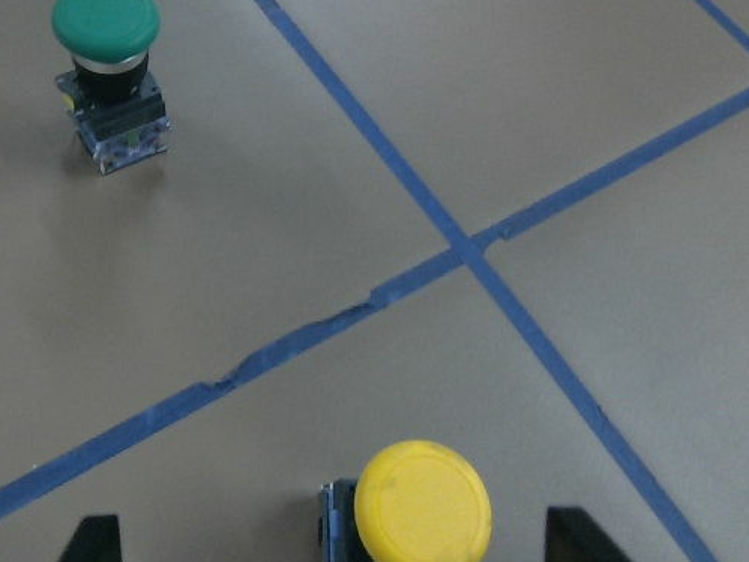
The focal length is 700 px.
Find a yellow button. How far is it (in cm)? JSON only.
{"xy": [421, 502], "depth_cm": 19.0}
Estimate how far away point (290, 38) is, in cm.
35.7
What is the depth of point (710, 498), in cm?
28.2
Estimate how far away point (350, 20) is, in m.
0.367
